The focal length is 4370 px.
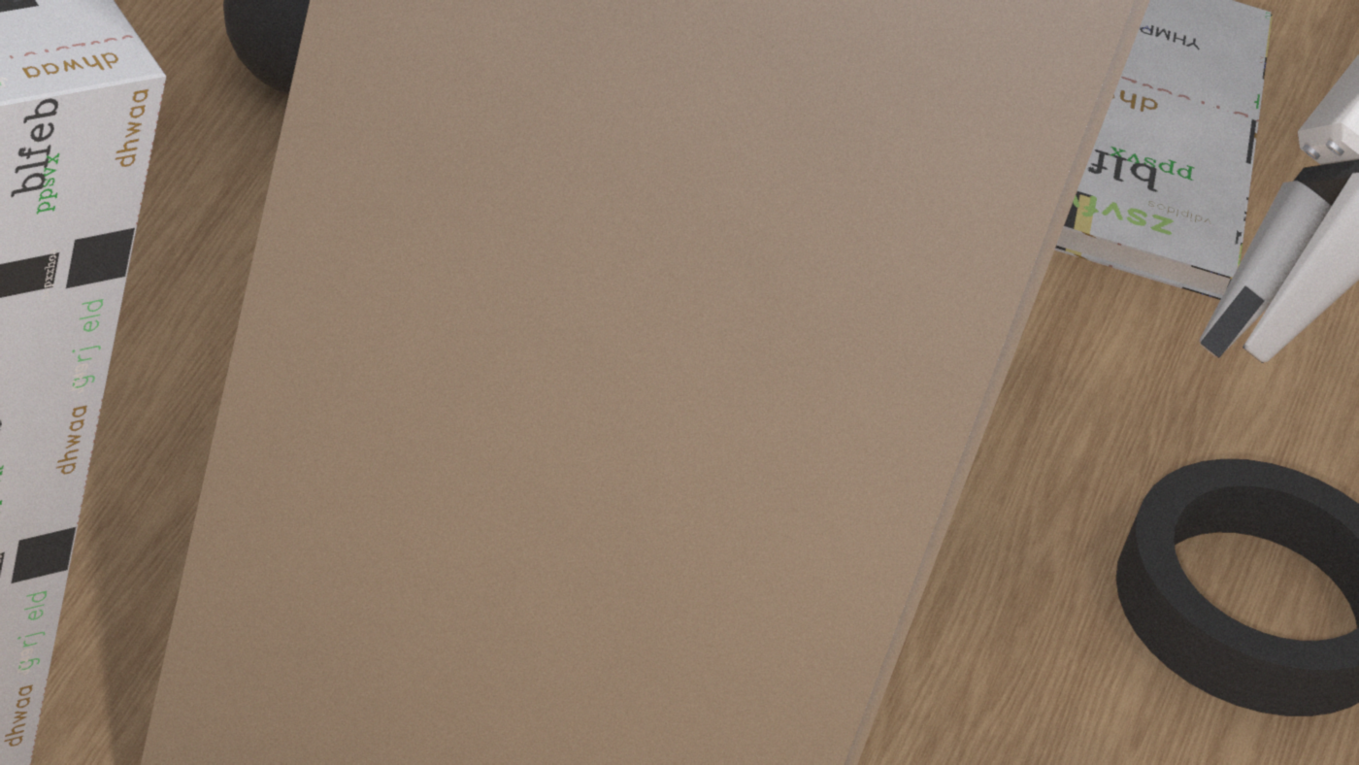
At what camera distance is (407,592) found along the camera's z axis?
49.43 inches

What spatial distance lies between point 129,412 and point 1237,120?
49.7 centimetres

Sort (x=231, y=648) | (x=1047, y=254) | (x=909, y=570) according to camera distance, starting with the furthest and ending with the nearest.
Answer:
(x=231, y=648) > (x=909, y=570) > (x=1047, y=254)

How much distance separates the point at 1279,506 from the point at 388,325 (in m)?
0.487

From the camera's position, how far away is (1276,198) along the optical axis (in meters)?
1.167

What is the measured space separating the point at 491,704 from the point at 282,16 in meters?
0.411

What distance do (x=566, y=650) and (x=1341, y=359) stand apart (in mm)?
520

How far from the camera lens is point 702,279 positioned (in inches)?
45.48

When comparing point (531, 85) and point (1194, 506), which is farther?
point (1194, 506)

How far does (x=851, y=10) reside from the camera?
3.576 ft

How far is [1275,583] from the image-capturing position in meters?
1.573

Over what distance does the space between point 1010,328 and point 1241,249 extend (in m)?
0.571

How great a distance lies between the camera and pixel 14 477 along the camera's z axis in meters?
1.262

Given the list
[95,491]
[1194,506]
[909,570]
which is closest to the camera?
[909,570]

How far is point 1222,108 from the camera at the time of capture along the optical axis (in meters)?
1.758

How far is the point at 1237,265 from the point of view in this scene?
5.527 ft

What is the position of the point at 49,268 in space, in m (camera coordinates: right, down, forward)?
(-0.174, -0.032, 1.209)

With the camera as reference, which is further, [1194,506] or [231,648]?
[1194,506]

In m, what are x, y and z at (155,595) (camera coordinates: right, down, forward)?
(-0.173, 0.070, 1.441)

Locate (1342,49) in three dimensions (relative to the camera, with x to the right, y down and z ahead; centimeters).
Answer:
(27.8, -14.0, 183.0)

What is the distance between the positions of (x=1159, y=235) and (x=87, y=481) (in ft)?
1.475

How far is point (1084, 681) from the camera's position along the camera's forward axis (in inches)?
59.58
